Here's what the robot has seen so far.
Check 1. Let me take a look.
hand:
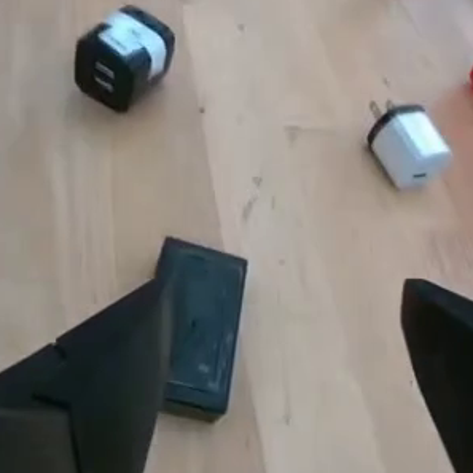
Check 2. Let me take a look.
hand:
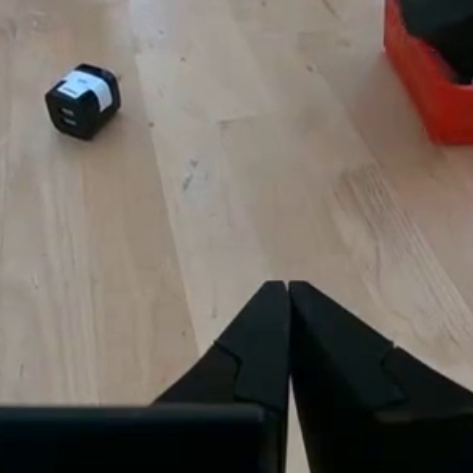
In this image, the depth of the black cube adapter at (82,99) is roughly 325 millimeters.
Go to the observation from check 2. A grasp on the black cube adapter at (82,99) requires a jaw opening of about 53 millimeters.
